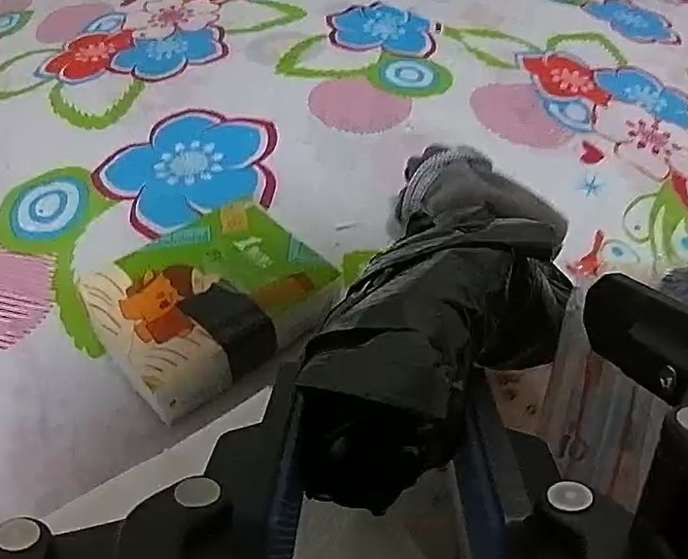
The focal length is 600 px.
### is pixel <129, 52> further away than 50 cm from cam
no

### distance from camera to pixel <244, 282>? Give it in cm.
18.5 cm

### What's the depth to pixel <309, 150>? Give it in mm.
272 mm

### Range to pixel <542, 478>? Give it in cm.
8.2 cm

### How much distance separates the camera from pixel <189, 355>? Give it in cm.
16.5 cm

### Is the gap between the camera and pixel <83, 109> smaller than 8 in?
no

